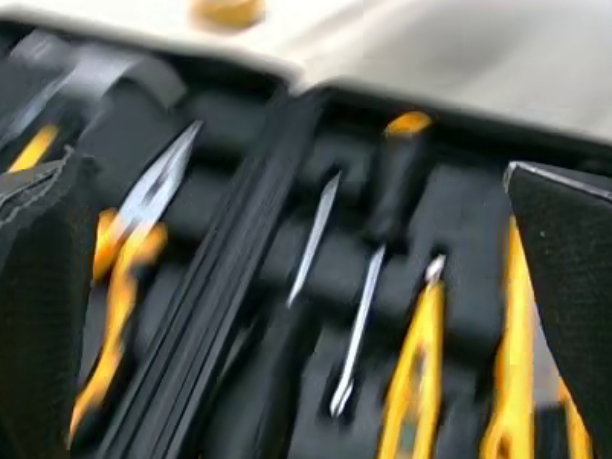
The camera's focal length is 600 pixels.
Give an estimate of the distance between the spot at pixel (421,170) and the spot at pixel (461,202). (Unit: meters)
Just about 0.021 m.
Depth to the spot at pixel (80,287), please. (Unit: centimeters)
Maybe 8.4 cm.
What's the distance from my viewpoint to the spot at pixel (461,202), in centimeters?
About 24.2 cm.
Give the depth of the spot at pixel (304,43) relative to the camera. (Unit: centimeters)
That's 35.0 cm.
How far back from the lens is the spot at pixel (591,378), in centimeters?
Looks like 7.9 cm.
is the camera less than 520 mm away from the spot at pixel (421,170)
Yes
